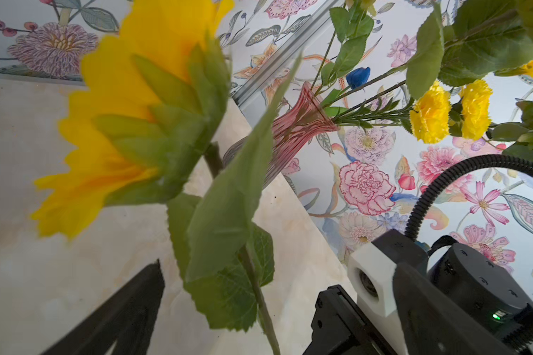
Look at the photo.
**Question:** Should a gripper that must stay clear of the bloom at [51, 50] avoid moving left from the yellow pompom flower at [428, 115], as seen by the camera?
**Answer:** Yes

**Question:** To tow the bloom farther from the yellow pompom flower at [428, 115], which way should the robot drag it, right or left?
**Answer:** Left

**Question:** If a printer prints this photo starting from its bottom edge, which of the bloom or the yellow pompom flower at [428, 115] gets printed first?
**Answer:** The yellow pompom flower

